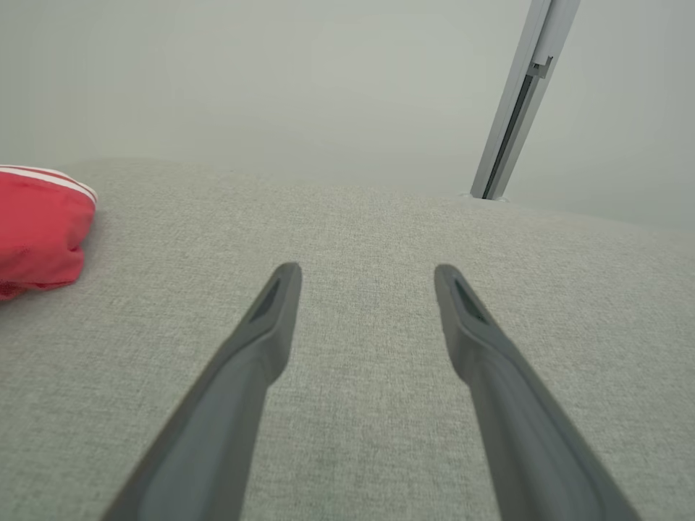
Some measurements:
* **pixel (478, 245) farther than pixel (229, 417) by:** 0.230 meters
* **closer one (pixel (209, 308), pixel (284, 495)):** Pixel (284, 495)
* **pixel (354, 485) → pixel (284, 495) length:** 0.028 meters
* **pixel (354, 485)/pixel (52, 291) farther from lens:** Pixel (52, 291)
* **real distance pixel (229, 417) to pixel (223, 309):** 0.162 meters
